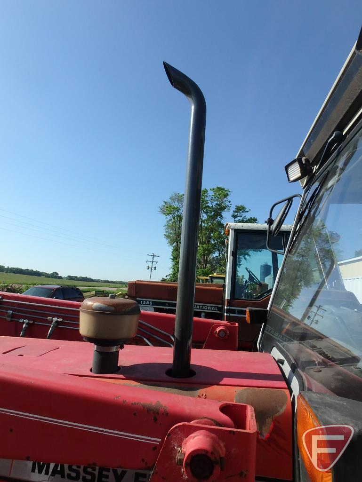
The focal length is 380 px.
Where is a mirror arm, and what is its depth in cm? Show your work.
Location: (271, 221)
Edges: (268, 249), (285, 197)
Apparent span = sqrt((285 - 268)^2 + (249 - 197)^2) = 55 px
True span: about 23.7 cm
Distance from the camera = focal length * true span / apparent span = 380 * 23.7 / 55 = 163.7 cm
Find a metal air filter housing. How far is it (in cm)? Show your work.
Location: (108, 320)
Edges: (79, 321), (139, 318)
Apparent span = sqrt((139 - 79)^2 + (321 - 318)^2) = 60 px
True span: about 19.4 cm
Distance from the camera = focal length * true span / apparent span = 380 * 19.4 / 60 = 122.9 cm
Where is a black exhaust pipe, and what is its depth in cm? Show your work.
Location: (188, 221)
Edges: (183, 375), (192, 81)
Apparent span = sqrt((192 - 183)^2 + (375 - 81)^2) = 294 px
True span: about 98.2 cm
Distance from the camera = focal length * true span / apparent span = 380 * 98.2 / 294 = 126.9 cm
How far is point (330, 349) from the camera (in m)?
1.19
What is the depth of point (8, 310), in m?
2.28
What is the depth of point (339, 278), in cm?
128.9
